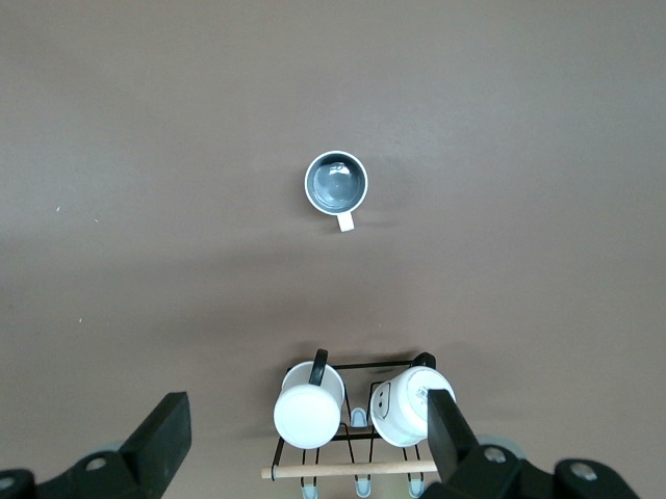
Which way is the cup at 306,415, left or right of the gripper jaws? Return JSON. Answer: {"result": "left"}
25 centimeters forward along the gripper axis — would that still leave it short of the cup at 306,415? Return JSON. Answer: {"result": true}
